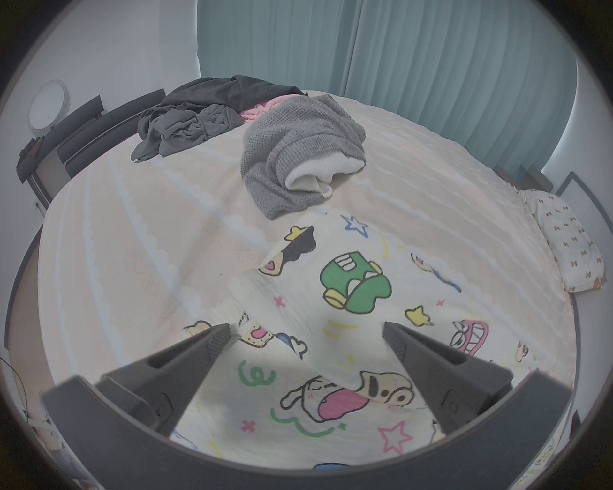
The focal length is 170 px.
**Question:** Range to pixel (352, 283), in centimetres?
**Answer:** About 11.0cm.

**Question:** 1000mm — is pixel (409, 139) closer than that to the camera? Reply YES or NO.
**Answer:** YES

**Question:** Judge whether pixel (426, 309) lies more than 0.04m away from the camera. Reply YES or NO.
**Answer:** YES

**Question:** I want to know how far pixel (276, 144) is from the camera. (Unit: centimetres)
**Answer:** Somewhere near 15.3cm.

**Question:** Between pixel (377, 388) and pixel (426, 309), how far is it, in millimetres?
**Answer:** Estimated: 64mm.

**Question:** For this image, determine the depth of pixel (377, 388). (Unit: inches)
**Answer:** It's about 2.9in away.

